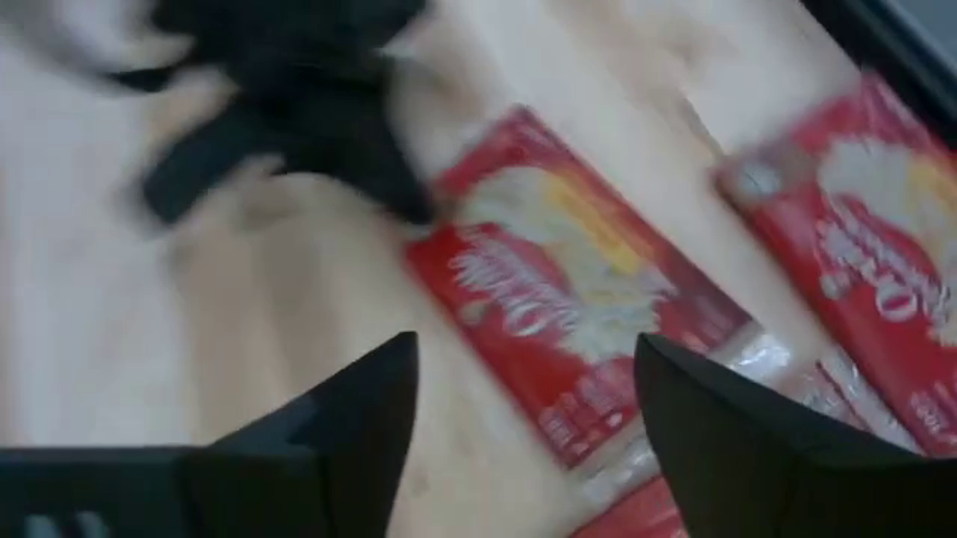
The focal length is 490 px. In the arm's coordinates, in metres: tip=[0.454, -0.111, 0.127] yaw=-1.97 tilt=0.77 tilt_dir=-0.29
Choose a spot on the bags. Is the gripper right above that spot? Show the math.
Bags: pixel (582, 336)
Going straight down, the gripper lands at: (530, 411)
Offset right in the picture ≈ 0.024 m
Offset up in the picture ≈ 0.032 m
Picture right, in the arm's axes = (cos(yaw), sin(yaw)) = (cos(-1.97), sin(-1.97)) = (-0.389, -0.921)
Picture up, in the arm's axes = (-sin(yaw), cos(yaw)) = (0.921, -0.389)
Move = offset right × picture right + offset up × picture up = 0.024 × (-0.389, -0.921) + 0.032 × (0.921, -0.389) = (0.020, -0.035) m
Target = tip + move = (0.454, -0.111) + (0.020, -0.035) = (0.474, -0.146) m
Distance to move = √(0.020² + (-0.035)²) = 0.040 m
Lined up (within 0.02 m)? 0.040 ≥ 0.02, so no
